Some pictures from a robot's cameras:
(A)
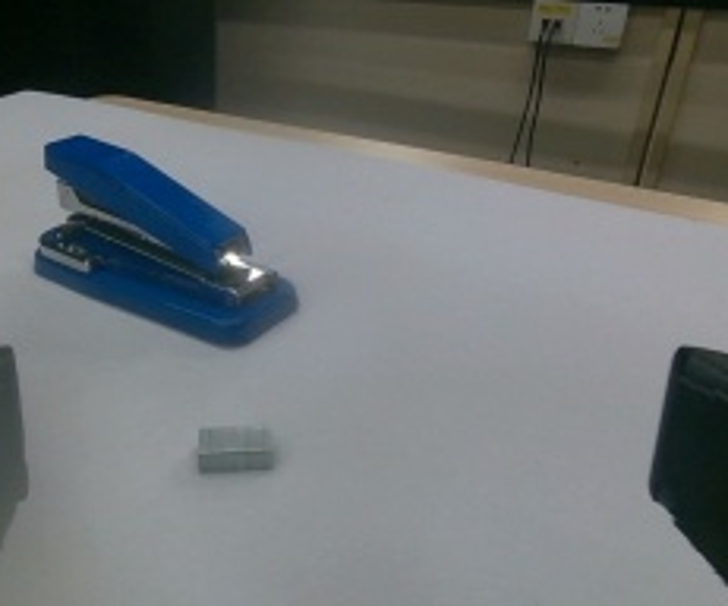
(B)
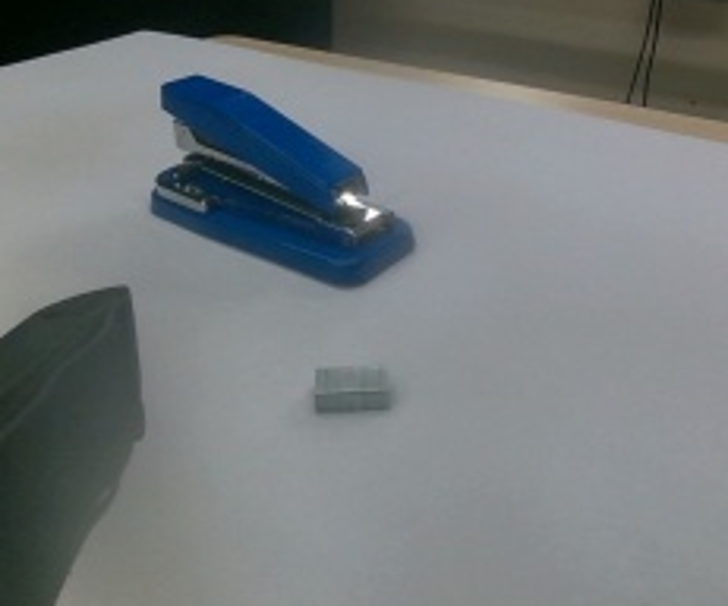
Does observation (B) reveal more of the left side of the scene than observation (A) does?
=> yes
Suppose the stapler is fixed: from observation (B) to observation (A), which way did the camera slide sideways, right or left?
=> right
